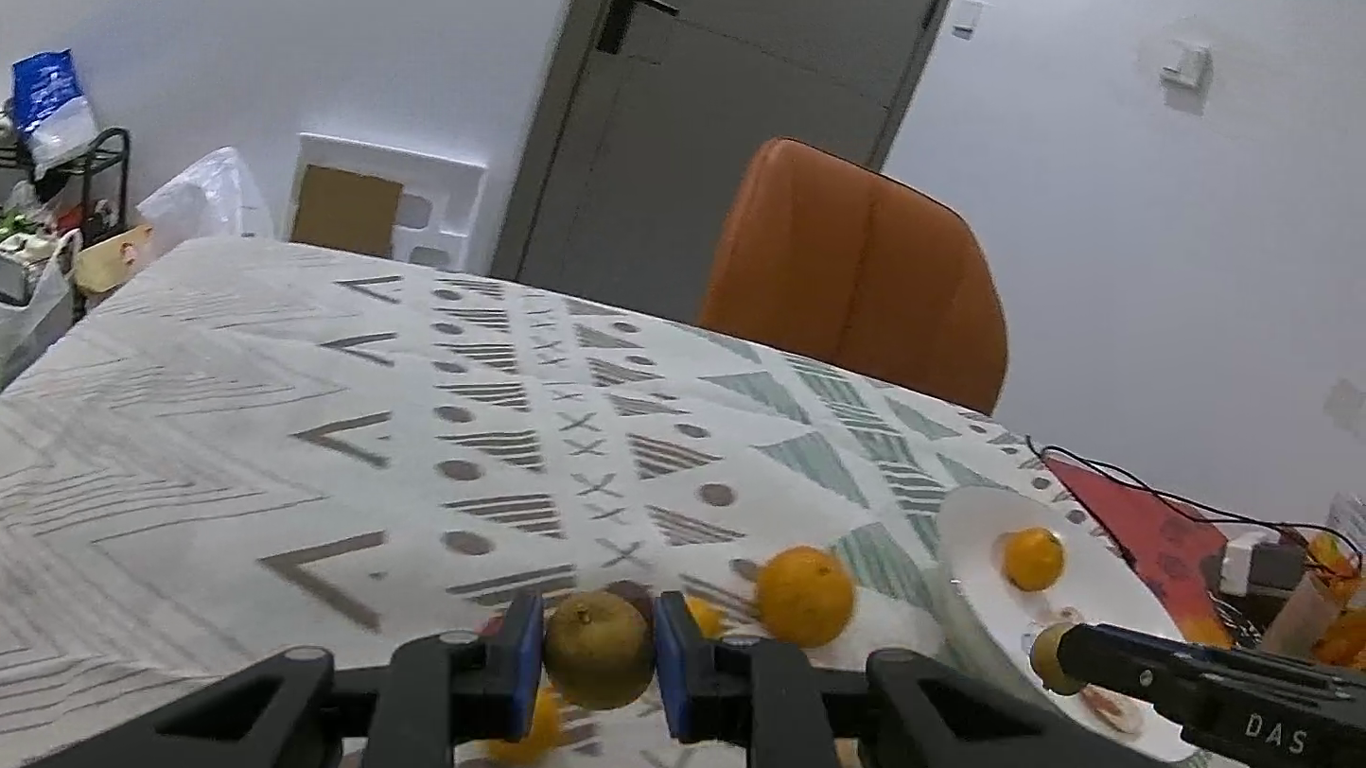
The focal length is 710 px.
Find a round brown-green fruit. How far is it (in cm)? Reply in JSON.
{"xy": [597, 644], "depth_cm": 12.9}
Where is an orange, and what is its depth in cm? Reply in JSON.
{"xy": [801, 588], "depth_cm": 26.3}
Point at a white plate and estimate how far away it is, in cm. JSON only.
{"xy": [975, 520], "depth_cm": 36.2}
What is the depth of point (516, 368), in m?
0.39
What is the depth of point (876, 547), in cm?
34.2
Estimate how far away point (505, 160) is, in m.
1.55
